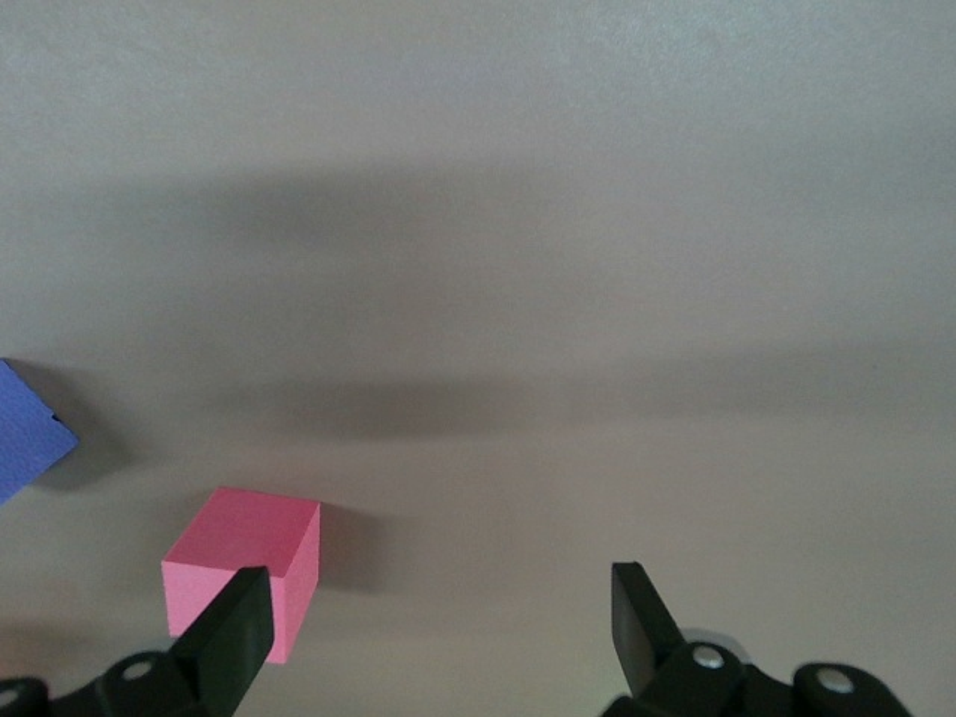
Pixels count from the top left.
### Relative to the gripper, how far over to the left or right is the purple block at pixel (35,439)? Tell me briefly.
Something like 21.8 cm to the left.

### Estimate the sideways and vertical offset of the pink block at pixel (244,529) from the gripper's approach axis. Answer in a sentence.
Shift 11.2 cm to the left and 4.4 cm down.

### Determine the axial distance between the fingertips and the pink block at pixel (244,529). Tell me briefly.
13.3 cm ahead.

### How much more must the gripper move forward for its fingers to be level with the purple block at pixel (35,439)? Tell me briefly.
13.4 cm more.

